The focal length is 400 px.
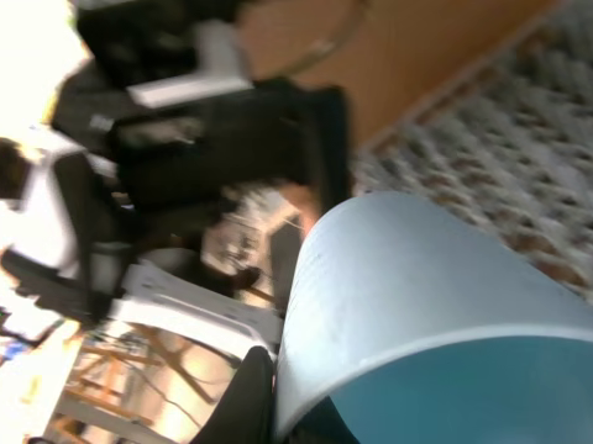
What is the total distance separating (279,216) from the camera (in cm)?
266.5

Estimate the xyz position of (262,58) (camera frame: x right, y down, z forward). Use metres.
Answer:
(-0.065, -0.309, 0.752)

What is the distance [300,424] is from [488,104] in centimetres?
76.9

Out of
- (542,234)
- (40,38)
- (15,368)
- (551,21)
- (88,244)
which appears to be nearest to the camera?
(88,244)

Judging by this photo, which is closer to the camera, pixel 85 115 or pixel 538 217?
pixel 85 115

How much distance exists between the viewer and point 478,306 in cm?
6.3

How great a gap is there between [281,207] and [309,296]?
2.62 metres

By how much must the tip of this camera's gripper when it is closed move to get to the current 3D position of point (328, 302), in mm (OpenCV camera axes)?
(11, -18, -13)

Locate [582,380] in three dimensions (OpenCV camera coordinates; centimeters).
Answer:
(6.4, 3.5, 9.2)

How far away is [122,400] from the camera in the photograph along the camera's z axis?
2.54 metres

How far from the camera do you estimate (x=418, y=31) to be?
0.73 metres

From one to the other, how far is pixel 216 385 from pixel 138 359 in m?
0.85

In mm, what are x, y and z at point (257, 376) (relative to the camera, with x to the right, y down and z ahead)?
(-7, 29, 76)

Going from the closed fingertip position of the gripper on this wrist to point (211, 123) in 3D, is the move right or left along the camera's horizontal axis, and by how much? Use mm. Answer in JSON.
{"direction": "left", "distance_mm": 35}

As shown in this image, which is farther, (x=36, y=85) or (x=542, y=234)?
(x=36, y=85)

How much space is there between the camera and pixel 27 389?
4.614 feet

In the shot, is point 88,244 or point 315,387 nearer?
point 315,387

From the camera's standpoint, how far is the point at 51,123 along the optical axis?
281mm

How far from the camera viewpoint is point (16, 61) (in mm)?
2143

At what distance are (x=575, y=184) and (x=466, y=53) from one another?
345 millimetres

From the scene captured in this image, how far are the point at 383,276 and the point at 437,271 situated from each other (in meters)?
0.01

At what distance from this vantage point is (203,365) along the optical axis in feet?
7.19

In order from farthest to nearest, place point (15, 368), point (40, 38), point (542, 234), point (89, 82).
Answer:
point (40, 38), point (15, 368), point (542, 234), point (89, 82)

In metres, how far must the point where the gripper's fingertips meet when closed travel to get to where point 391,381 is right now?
0.04

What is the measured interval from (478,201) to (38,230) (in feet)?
1.93

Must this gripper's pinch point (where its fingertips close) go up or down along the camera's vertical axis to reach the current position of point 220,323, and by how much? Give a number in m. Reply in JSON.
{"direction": "down", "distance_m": 0.086}

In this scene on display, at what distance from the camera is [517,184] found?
60.0 cm
